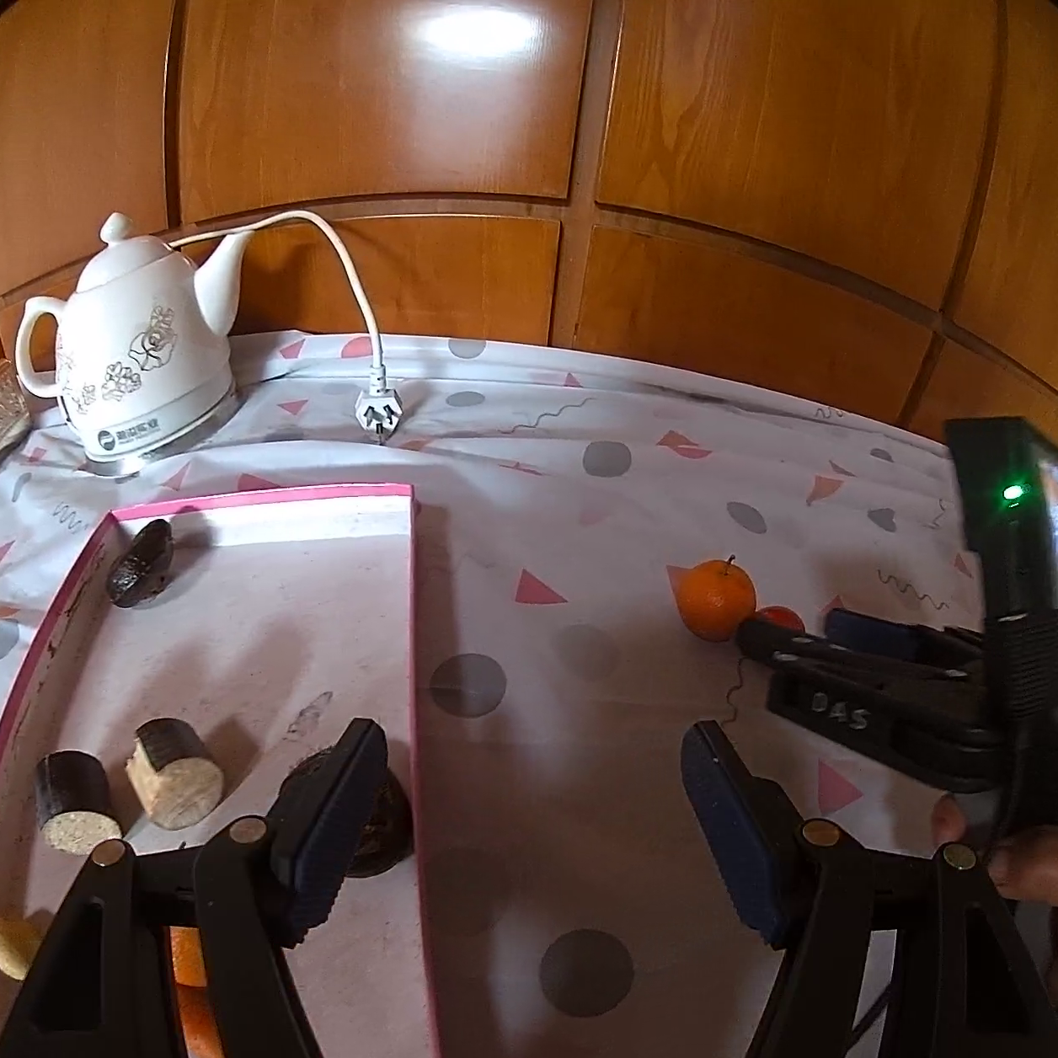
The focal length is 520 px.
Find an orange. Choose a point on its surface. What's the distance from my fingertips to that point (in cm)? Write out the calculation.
Where the fingertips would meet: at (531, 722), depth ≈ 13.1 cm
Orange: at (716, 595), depth ≈ 22.5 cm
Ahead = object depth − fingertip depth = 22.5 − 13.1 = 9.4 cm
Right of the fingertips ≈ 8.4 cm
Down from the fingertips ≈ -3.1 cm
Distance = √(ahead² + right² + down²) = √(9.4² + 8.4² + (-3.1)²) = 13.0 cm
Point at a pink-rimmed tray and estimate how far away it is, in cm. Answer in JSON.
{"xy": [276, 633], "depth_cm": 21.1}
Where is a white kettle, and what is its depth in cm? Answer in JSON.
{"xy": [141, 378], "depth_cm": 26.2}
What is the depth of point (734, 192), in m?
0.309
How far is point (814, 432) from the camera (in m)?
0.418
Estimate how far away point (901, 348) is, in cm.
38.4
